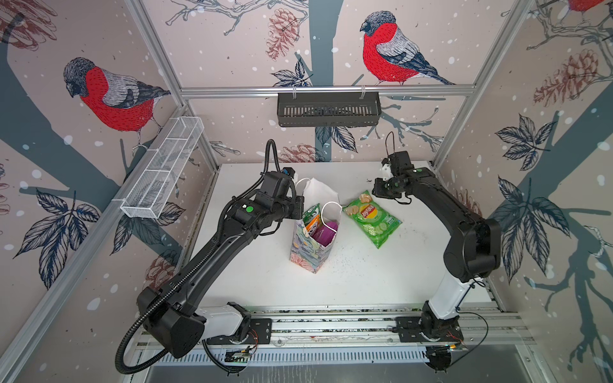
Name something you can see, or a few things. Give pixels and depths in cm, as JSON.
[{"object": "green chips bag", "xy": [369, 215], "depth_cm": 96.9}, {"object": "black wire basket", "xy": [308, 111], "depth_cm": 106.7}]
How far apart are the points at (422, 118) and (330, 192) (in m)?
0.62
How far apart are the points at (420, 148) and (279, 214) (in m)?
0.93
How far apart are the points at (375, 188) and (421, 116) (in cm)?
49.0
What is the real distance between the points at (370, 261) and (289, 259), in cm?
31.5
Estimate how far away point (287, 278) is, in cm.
88.6
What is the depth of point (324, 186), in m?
0.81
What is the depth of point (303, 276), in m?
0.87
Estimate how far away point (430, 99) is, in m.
1.00
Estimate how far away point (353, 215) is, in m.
0.96
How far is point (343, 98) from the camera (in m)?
0.96
